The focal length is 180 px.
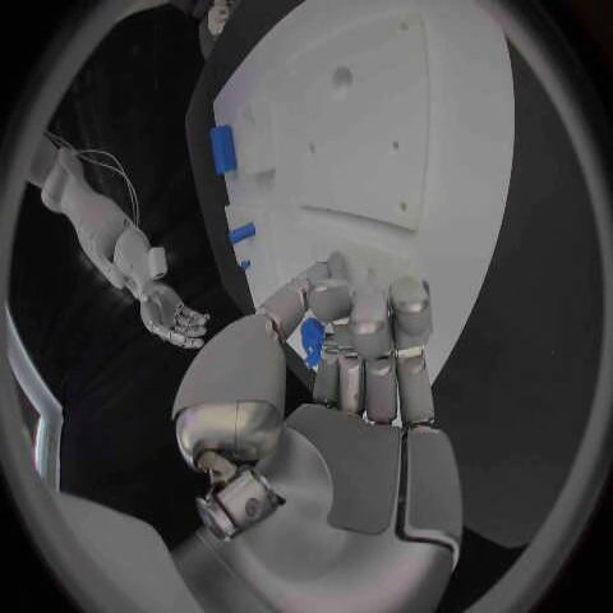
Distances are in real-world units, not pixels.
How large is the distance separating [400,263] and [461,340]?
69 millimetres

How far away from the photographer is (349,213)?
5.18 inches

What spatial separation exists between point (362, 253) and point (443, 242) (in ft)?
0.200

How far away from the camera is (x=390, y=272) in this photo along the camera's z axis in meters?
0.119

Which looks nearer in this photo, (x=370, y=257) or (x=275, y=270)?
(x=370, y=257)

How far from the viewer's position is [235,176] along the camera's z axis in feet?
0.779

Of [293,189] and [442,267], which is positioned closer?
[442,267]

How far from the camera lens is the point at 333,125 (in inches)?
3.94

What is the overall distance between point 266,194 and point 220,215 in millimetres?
252

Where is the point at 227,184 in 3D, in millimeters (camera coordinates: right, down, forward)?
(-150, -178, 269)

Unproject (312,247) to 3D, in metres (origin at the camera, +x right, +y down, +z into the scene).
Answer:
(0.003, -0.048, 0.172)

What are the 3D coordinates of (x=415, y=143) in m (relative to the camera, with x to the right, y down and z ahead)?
(0.060, -0.074, 0.071)

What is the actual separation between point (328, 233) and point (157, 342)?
1125mm

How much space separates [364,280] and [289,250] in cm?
10.5

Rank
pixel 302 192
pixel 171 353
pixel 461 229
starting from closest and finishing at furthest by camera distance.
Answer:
pixel 461 229
pixel 302 192
pixel 171 353

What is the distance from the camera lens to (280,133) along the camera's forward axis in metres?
0.140

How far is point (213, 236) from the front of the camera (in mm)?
505

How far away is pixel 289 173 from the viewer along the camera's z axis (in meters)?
0.156

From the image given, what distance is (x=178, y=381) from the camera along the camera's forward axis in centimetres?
63.7

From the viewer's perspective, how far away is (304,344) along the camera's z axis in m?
0.237

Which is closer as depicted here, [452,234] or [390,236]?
[452,234]

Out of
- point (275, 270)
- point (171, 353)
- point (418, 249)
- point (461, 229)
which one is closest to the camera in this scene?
point (461, 229)

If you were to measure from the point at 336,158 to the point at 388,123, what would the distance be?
4.5cm
